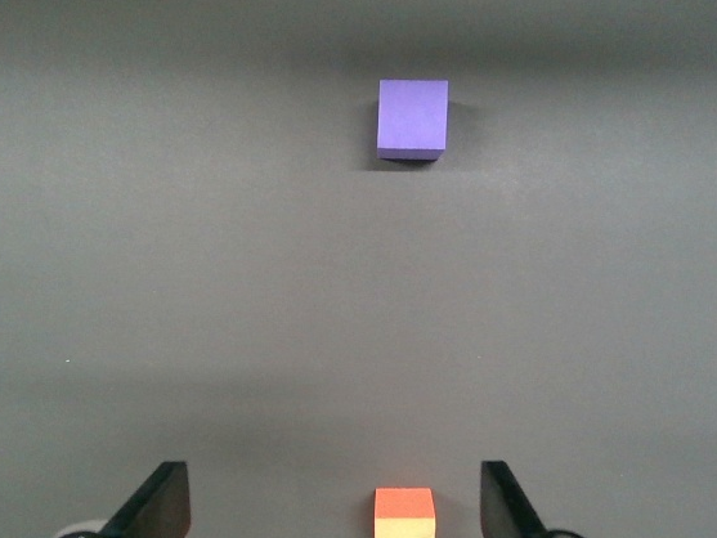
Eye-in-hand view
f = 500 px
Is the purple block more than 40 mm in width?
=> yes
